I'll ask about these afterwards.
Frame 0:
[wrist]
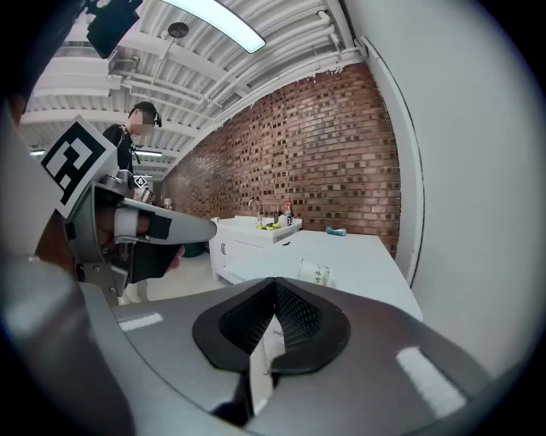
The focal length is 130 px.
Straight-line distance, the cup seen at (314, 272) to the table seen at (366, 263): 281 millimetres.
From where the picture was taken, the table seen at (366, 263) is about 422 millimetres away.
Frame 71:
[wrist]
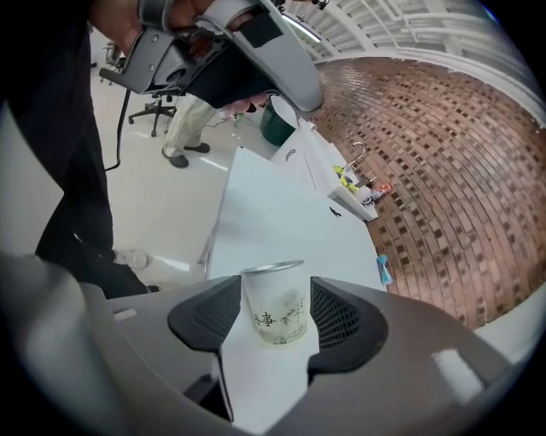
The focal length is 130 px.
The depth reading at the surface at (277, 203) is 276 millimetres.
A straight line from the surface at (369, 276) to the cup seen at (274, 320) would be 491 millimetres long.
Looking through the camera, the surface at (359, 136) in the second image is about 1031 millimetres away.
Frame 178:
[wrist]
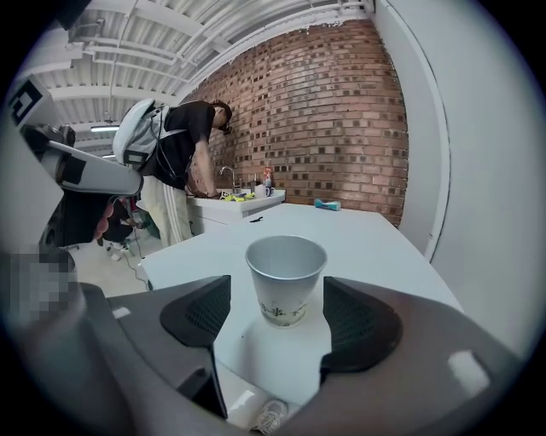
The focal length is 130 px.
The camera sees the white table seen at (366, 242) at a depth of 309 millimetres.
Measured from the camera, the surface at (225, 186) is 1345 millimetres away.
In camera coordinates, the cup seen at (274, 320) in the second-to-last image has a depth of 110 millimetres.
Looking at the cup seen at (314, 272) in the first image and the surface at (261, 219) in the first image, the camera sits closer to the cup seen at (314, 272) in the first image.
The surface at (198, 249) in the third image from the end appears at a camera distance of 2348 millimetres.
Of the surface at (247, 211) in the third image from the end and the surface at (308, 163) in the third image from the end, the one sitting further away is the surface at (247, 211) in the third image from the end.
